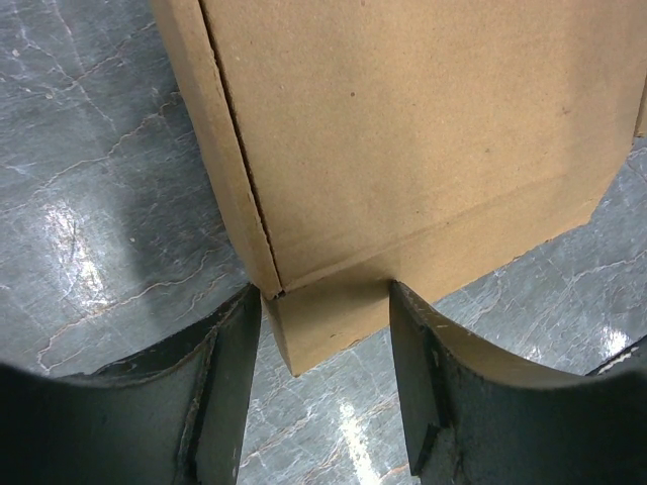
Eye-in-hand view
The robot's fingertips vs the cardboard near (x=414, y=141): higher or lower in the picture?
lower
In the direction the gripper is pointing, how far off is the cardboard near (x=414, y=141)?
2 centimetres
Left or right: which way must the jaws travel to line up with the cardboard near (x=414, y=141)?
right
